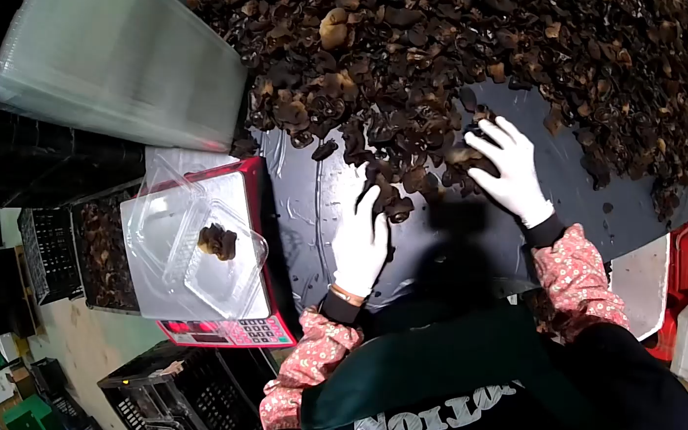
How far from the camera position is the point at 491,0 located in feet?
1.121

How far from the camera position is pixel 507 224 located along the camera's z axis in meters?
0.465

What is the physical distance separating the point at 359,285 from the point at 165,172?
352 mm

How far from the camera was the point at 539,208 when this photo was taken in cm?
38.0

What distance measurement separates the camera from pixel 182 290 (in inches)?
17.00

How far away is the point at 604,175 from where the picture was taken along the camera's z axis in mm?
402

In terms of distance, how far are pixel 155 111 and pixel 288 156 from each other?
0.249 meters

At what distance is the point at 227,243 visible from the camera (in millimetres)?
408

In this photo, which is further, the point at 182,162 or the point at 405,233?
the point at 182,162

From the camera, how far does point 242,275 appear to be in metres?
0.423

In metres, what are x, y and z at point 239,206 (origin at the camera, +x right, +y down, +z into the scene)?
(-0.153, -0.011, 0.420)

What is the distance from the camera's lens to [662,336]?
0.677 meters

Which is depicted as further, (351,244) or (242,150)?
(242,150)

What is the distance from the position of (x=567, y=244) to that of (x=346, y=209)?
0.319 m

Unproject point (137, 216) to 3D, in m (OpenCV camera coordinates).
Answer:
(-0.371, 0.010, 0.441)

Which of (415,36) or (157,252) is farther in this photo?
(157,252)

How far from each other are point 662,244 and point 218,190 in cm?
117.5

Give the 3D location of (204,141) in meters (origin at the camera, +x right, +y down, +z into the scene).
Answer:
(-0.231, -0.113, 0.441)

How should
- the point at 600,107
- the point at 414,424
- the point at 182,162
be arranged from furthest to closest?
1. the point at 182,162
2. the point at 600,107
3. the point at 414,424

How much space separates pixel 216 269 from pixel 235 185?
0.428ft

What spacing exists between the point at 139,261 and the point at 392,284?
1.482 feet

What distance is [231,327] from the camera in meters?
0.486

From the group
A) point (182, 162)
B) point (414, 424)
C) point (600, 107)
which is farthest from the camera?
point (182, 162)
